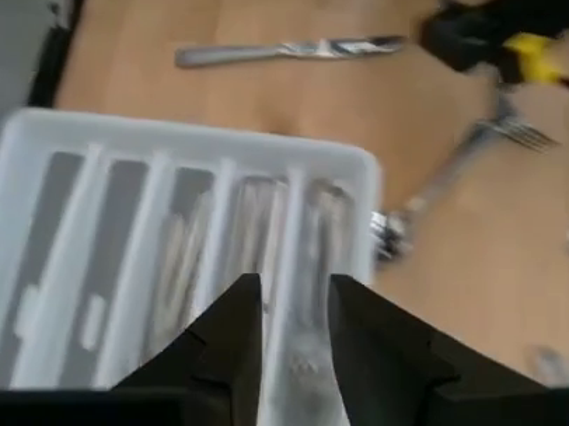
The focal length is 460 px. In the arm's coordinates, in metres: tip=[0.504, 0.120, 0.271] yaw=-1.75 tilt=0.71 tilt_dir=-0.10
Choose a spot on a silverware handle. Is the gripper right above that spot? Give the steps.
Silverware handle: at (210, 55)
Spot straight below the gripper: (286, 361)
Gap right in the image ≈ -0.064 m
Gap up in the image ≈ 0.280 m
Image right, in the arm's axes = (cos(yaw), sin(yaw)) = (cos(-1.75), sin(-1.75)) = (-0.178, -0.984)
Image up, in the arm's axes = (-sin(yaw), cos(yaw)) = (0.984, -0.178)
Move = gap right · image right + gap up · image up = -0.064 · (-0.178, -0.984) + 0.280 · (0.984, -0.178) = (0.287, 0.013) m
New position = tip + move = (0.504, 0.120) + (0.287, 0.013) = (0.791, 0.133) m
Length of the move = √(0.287² + 0.013²) = 0.287 m
Lined up (within 0.02 m)? 0.287 ≥ 0.02, so no
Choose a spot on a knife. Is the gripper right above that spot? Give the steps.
Knife: at (381, 45)
Spot straight below the gripper: (286, 361)
Gap right in the image ≈ 0.098 m
Gap up in the image ≈ 0.285 m
Image right, in the arm's axes = (cos(yaw), sin(yaw)) = (cos(-1.75), sin(-1.75)) = (-0.178, -0.984)
Image up, in the arm's axes = (-sin(yaw), cos(yaw)) = (0.984, -0.178)
Move = gap right · image right + gap up · image up = 0.098 · (-0.178, -0.984) + 0.285 · (0.984, -0.178) = (0.263, -0.147) m
New position = tip + move = (0.504, 0.120) + (0.263, -0.147) = (0.767, -0.027) m
Length of the move = √(0.263² + (-0.147)²) = 0.301 m
Lined up (within 0.02 m)? 0.301 ≥ 0.02, so no
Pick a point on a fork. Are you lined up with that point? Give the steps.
Fork: at (506, 125)
Spot straight below the gripper: (286, 361)
Gap right in the image ≈ 0.202 m
Gap up in the image ≈ 0.200 m
Image right, in the arm's axes = (cos(yaw), sin(yaw)) = (cos(-1.75), sin(-1.75)) = (-0.178, -0.984)
Image up, in the arm's axes = (-sin(yaw), cos(yaw)) = (0.984, -0.178)
Move = gap right · image right + gap up · image up = 0.202 · (-0.178, -0.984) + 0.200 · (0.984, -0.178) = (0.161, -0.234) m
New position = tip + move = (0.504, 0.120) + (0.161, -0.234) = (0.665, -0.114) m
Length of the move = √(0.161² + (-0.234)²) = 0.284 m
Lined up (within 0.02 m)? 0.284 ≥ 0.02, so no
